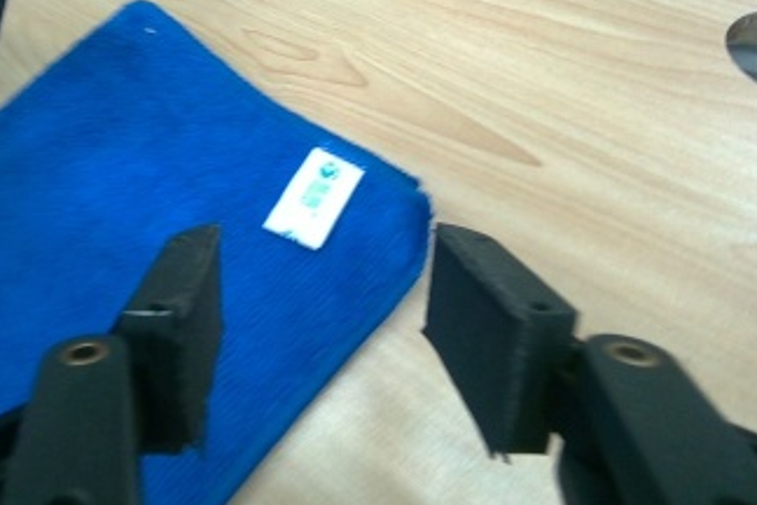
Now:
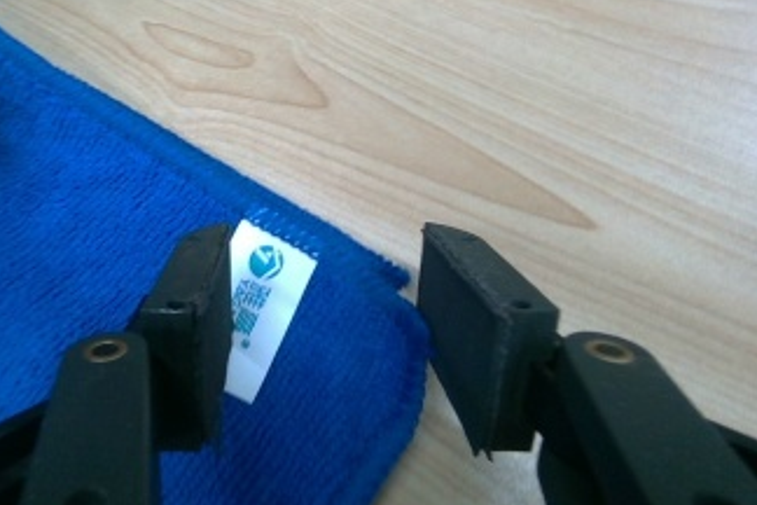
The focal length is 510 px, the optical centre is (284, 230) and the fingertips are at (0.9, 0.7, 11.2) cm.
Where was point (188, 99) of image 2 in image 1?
[272, 77]
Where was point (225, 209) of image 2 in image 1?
[305, 140]
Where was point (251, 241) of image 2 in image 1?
[320, 160]
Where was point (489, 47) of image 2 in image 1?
[477, 56]
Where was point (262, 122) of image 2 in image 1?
[323, 93]
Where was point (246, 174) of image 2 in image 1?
[314, 122]
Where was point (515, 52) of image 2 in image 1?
[495, 60]
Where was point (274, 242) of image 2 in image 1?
[335, 160]
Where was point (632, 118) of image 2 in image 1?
[570, 102]
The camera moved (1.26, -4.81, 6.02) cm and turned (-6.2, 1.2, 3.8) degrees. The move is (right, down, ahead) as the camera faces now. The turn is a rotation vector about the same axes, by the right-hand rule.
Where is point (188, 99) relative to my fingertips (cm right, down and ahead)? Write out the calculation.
In image 1: (272, 77)
Lens distortion: small
Corrected for the turn = (272, 77) rotated by (6.2, -1.2, -3.8) degrees = (248, 16)
Parallax in y = 16 - 99 = -83 px
Pixels from centre = 16 - 230 = -214 px
Depth = (focal length * move down - pixels from centre * move ahead) / parallax = (510 * (-4.81) - (-214) * 6.02) / (-83) = (-2453.1 - (-1288.28)) / (-83) = -1164.82 / (-83) = 14.0 cm
Right of the camera = (x - centre x) * depth / focal length = (188 - 284) * 14.0 / 510 = -2.6 cm
Down from the camera = (y - centre y) * depth / focal length = (99 - 230) * 14.0 / 510 = -3.6 cm
From the fingertips = (right, down, depth) - fingertips = (-2.6, -3.6, 14.0) - (0.9, 0.7, 11.2) = (-3.5, -4.3, 2.8) cm
If I closed now, would that point be between the fingertips? no
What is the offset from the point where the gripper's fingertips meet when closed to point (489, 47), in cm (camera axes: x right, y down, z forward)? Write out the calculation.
In image 1: (477, 56)
Lens distortion: small
Corrected for the turn = (477, 56) rotated by (6.2, -1.2, -3.8) degrees = (459, -19)
Parallax in y = -19 - 47 = -66 px
Pixels from centre = -19 - 230 = -249 px
Depth = (focal length * move down - pixels from centre * move ahead) / parallax = (510 * (-4.81) - (-249) * 6.02) / (-66) = (-2453.1 - (-1498.98)) / (-66) = -954.12 / (-66) = 14.5 cm
Right of the camera = (x - centre x) * depth / focal length = (489 - 284) * 14.5 / 510 = 5.8 cm
Down from the camera = (y - centre y) * depth / focal length = (47 - 230) * 14.5 / 510 = -5.2 cm
From the fingertips = (right, down, depth) - fingertips = (5.8, -5.2, 14.5) - (0.9, 0.7, 11.2) = (4.9, -5.9, 3.3) cm
If I closed now, would that point be between the fingertips? no
